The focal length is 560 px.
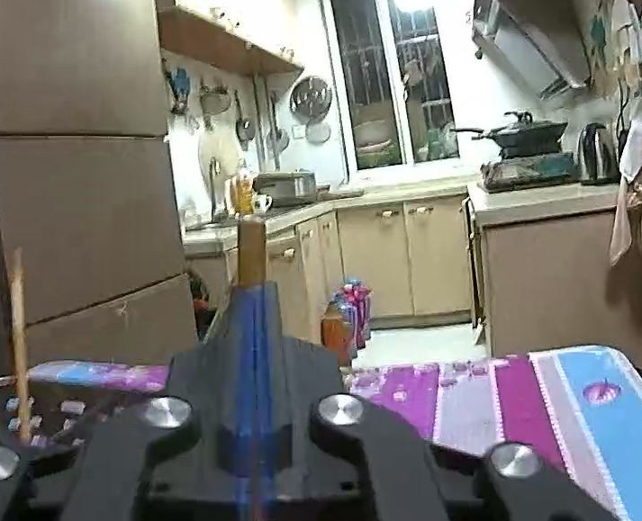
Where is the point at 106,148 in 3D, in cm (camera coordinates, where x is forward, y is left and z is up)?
(111.1, 46.1, 23.4)

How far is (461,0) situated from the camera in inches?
126.25

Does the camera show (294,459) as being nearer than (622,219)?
Yes

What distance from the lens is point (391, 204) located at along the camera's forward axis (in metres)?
3.09

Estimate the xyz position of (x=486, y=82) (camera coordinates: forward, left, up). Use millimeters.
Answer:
(3231, -1061, 1075)

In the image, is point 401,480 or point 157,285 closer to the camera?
point 401,480

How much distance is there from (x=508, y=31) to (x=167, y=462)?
8.469 feet

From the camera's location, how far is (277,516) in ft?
0.25

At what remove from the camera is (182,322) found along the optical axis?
135.8cm

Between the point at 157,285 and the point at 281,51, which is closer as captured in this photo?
the point at 157,285

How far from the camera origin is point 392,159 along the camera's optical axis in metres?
3.60

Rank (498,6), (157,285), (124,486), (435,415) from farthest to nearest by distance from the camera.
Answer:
(498,6) > (157,285) > (435,415) > (124,486)

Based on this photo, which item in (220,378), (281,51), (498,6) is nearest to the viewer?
(220,378)

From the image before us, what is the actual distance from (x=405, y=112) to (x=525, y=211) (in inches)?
85.81

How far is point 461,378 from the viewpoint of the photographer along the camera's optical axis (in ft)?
1.92

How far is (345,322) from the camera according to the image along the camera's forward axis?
106.36 inches

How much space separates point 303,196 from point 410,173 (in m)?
0.79

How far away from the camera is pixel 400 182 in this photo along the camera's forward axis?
3435 millimetres

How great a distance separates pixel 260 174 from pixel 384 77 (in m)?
1.05

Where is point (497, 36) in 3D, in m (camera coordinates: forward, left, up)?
(2.449, -0.890, 1.055)

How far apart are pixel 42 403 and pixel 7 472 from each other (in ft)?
0.89

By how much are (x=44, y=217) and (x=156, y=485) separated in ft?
3.30

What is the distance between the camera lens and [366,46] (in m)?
3.49
